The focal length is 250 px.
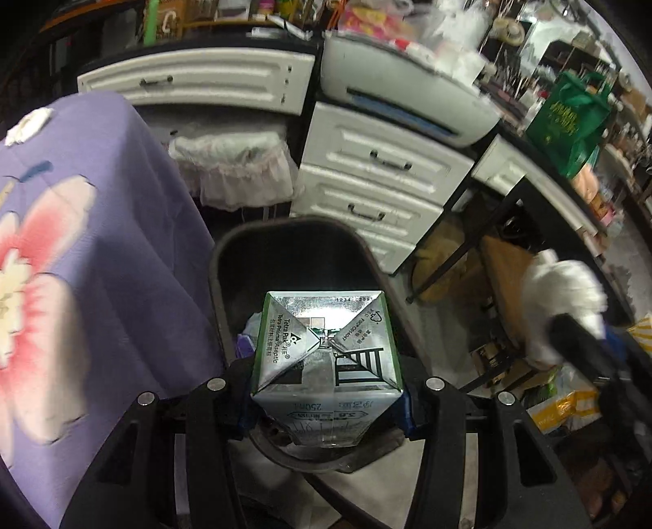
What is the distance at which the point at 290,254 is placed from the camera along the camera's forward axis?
36.9cm

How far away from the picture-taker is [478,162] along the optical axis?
53.6 centimetres

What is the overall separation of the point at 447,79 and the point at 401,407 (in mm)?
538

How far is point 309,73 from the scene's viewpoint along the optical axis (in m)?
0.40

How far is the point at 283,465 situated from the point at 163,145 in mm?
808

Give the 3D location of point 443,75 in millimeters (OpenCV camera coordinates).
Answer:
(227, -385, 329)

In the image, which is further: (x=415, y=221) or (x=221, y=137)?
(x=415, y=221)

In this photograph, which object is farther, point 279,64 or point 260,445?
point 279,64

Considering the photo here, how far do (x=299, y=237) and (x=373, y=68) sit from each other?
14.29 inches

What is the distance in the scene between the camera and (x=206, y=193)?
24.83 inches

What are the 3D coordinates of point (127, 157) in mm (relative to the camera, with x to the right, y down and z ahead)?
(-136, -79, 115)

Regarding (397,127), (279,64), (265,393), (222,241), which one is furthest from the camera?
(397,127)

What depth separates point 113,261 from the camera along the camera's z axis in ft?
0.30

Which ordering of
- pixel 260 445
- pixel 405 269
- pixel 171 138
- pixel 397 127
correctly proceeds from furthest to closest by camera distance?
pixel 405 269 → pixel 171 138 → pixel 397 127 → pixel 260 445

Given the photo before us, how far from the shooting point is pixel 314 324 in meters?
0.09

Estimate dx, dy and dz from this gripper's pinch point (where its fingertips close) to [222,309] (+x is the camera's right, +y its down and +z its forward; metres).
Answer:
(-0.104, 0.002, 0.103)

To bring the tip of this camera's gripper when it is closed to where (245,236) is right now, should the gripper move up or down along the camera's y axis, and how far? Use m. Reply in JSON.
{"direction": "up", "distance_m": 0.081}

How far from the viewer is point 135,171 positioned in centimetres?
13.1

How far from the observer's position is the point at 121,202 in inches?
3.93

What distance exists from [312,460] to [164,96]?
30.20 inches

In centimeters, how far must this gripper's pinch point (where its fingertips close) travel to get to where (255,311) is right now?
36.4

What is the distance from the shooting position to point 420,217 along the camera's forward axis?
694 millimetres

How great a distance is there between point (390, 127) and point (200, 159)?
478mm

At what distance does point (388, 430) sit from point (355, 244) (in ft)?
0.78

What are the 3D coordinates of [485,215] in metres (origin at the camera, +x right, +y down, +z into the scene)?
(0.643, -0.233, 0.847)

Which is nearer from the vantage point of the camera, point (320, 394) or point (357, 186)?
point (320, 394)

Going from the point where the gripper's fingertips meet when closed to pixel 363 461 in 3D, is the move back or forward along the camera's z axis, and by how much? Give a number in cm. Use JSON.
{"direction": "forward", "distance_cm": 5.9}
